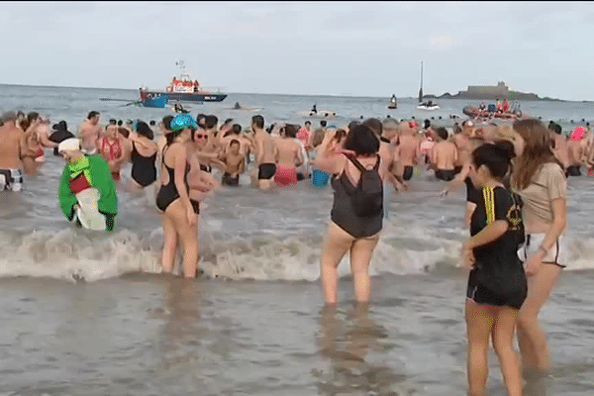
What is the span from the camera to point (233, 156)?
1433 centimetres

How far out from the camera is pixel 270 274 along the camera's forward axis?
7.75 m

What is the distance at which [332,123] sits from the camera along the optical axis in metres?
52.1

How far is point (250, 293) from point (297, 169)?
7742 millimetres

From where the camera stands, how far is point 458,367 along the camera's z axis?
193 inches

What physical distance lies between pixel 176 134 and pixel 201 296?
1.39 meters

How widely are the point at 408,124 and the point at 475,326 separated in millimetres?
11986

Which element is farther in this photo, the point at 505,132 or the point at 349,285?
the point at 349,285

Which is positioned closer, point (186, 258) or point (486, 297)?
point (486, 297)

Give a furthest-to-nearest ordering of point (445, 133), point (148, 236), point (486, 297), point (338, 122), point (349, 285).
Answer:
point (338, 122) → point (445, 133) → point (148, 236) → point (349, 285) → point (486, 297)

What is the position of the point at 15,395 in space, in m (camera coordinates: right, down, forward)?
(-1.53, 1.08, 4.28)

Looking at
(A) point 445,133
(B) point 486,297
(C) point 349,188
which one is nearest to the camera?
(B) point 486,297

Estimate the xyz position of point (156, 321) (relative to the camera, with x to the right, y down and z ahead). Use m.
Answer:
(-1.04, 0.91, 5.82)

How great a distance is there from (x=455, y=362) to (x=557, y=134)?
402 inches

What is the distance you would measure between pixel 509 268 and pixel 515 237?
15cm

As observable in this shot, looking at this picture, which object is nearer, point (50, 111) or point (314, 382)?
point (314, 382)

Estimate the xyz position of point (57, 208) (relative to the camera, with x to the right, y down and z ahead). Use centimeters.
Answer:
(-325, 14, 1069)

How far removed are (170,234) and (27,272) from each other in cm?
144

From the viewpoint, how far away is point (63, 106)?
69500 mm

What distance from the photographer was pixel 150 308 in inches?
244

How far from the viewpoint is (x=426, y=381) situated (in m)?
4.64

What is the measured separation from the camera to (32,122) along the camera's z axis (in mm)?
15070

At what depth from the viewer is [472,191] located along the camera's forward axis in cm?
449
